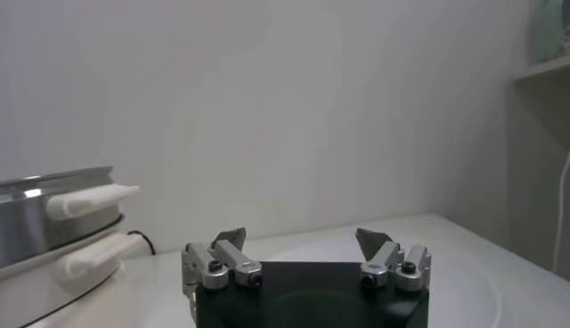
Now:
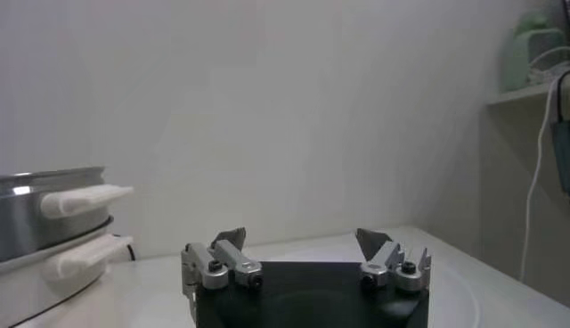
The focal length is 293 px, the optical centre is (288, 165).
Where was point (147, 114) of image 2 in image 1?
[158, 111]
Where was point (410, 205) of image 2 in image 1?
[430, 191]
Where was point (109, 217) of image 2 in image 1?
[120, 215]
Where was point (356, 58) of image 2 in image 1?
[368, 39]
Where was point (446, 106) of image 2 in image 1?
[468, 84]
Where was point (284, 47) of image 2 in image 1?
[291, 33]
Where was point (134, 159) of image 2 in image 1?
[148, 156]
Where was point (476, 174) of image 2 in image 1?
[503, 155]
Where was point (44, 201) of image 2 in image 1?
[50, 204]
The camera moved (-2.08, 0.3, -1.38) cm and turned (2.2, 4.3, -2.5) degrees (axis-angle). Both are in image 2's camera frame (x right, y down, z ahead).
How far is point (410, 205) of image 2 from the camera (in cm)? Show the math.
Match in image 1: (430, 191)
Lens distortion: small
Without the rotation = (430, 191) rotated by (-2.2, -4.3, 2.5) degrees = (403, 207)
Shift in x = 403 - 410 = -7 px, too small to triangulate
Estimated depth ≈ 73.8 cm
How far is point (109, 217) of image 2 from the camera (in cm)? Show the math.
Match in image 1: (120, 215)
Lens distortion: small
Without the rotation = (120, 215) rotated by (-2.2, -4.3, 2.5) degrees = (86, 221)
Shift in x = 86 - 109 = -23 px
Pixels from centre = 86 - 288 = -202 px
Depth = (focal length · move right - pixels from centre · move ahead) / shift = (293 · (-2.08) - (-202) · (-1.38)) / (-23) = (-609.44 - 278.76) / (-23) = -888.2 / (-23) = 38.6 cm
